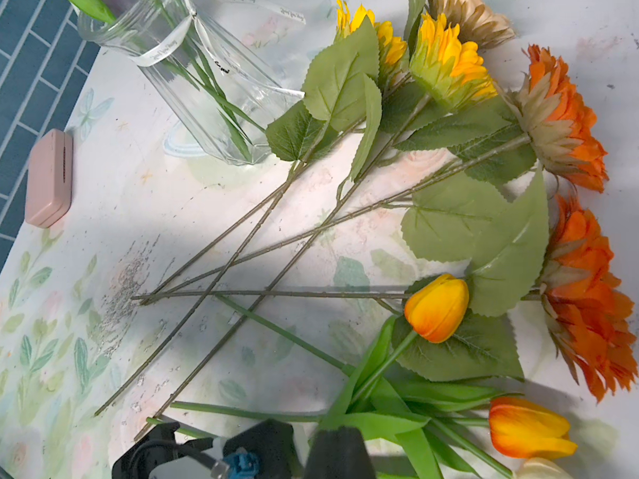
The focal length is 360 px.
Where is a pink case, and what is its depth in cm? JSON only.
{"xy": [50, 167], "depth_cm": 56.3}
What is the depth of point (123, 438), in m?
0.369
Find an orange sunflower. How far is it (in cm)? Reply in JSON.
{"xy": [555, 116], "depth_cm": 22.1}
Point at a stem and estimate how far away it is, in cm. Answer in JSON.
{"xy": [177, 405], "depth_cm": 34.9}
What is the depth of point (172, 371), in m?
0.370
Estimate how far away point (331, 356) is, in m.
0.301
